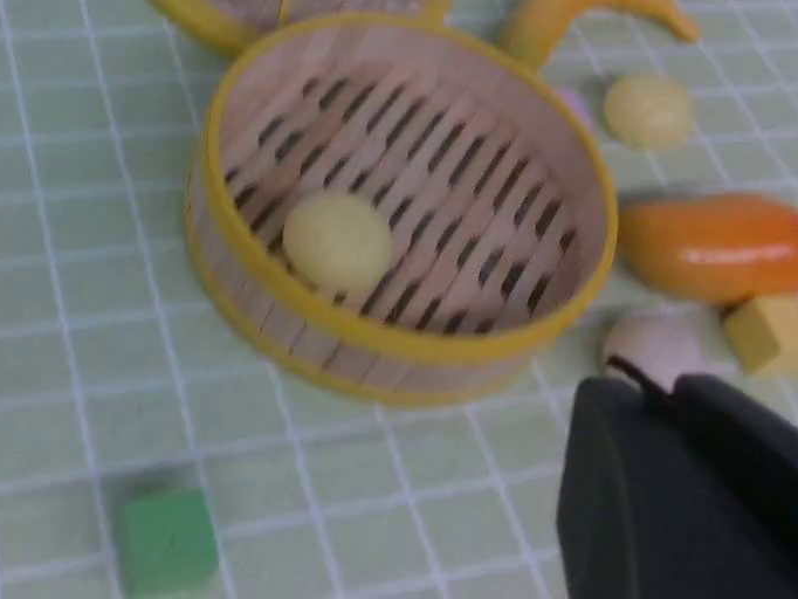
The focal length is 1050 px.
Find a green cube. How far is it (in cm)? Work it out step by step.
Location: (167, 538)
Edges: (119, 549), (214, 535)
Span in the image = sqrt((214 - 119)^2 + (549 - 535)^2) = 96 px
Actual span: about 3.9 cm
Depth = focal length * actual span / span in the image = 1050 * 3.9 / 96 = 42.7 cm
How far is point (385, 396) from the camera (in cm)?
51.8
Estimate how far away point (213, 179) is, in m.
0.509
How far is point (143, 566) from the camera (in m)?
0.424
